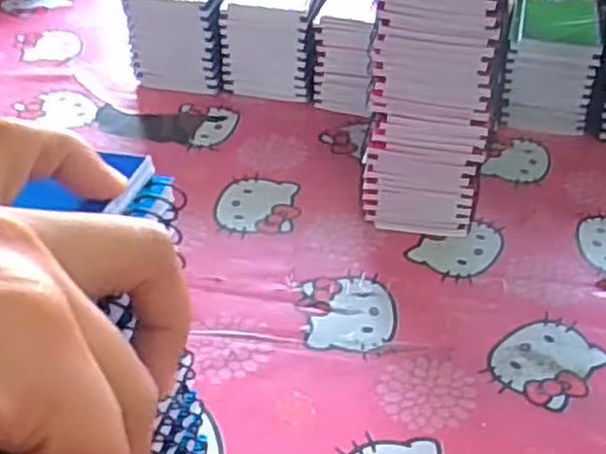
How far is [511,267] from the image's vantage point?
0.605 m

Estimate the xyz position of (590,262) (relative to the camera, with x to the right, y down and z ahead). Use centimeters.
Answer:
(24.5, 3.1, 60.4)

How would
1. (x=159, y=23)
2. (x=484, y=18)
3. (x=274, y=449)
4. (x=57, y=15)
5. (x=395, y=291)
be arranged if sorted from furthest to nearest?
(x=57, y=15), (x=159, y=23), (x=395, y=291), (x=484, y=18), (x=274, y=449)

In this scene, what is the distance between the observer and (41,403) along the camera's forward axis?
13.8cm

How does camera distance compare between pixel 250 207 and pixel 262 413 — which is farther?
pixel 250 207

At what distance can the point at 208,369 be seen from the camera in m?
0.526

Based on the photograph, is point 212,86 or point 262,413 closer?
point 262,413

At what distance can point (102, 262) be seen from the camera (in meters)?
0.175

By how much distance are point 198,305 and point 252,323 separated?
44 mm

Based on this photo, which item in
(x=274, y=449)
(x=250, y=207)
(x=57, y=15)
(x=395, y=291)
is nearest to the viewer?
(x=274, y=449)

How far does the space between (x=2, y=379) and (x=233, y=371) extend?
1.320 ft

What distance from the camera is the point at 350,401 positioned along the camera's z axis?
19.68 inches

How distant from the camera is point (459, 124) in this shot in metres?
0.577

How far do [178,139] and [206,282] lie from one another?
21.8 cm

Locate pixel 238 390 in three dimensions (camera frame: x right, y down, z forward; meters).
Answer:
(-0.043, 0.112, 0.512)

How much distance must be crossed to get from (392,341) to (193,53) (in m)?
0.413

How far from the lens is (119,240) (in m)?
0.177

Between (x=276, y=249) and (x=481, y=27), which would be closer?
(x=481, y=27)

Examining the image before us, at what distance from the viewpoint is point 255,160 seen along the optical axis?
735 mm

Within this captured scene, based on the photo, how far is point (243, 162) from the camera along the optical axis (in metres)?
0.732

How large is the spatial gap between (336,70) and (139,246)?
62.2 centimetres

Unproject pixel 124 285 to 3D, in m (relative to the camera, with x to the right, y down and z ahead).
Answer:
(-0.041, 0.014, 0.180)

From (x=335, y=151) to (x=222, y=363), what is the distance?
0.939 ft
